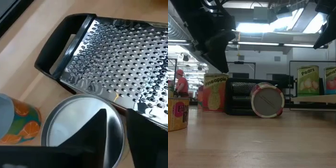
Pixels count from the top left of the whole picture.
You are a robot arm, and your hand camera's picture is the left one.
- how far to the grater at (152, 71) from the fingertips
Reply in plain English.
- Measured from the fingertips, the grater at (152, 71) is 71 millimetres away.
- For alignment with the orange label at (29, 129), what lateral step should the arm take? Reply in plain English.
- The arm's lateral step to align the jaws with the orange label at (29, 129) is 109 millimetres left.
- If the hand keeps moving straight where it points, how far until the fingertips are level with the orange label at (29, 129)? Reply in plain English.
- The fingertips would draw level with the orange label at (29, 129) after a forward move of 82 millimetres.
- Which one, up or down in the camera frame, makes the tool point straight at the orange label at (29, 129)? Reply in plain English.
- Aiming the end effector at the orange label at (29, 129) requires, in the camera image, a move down.
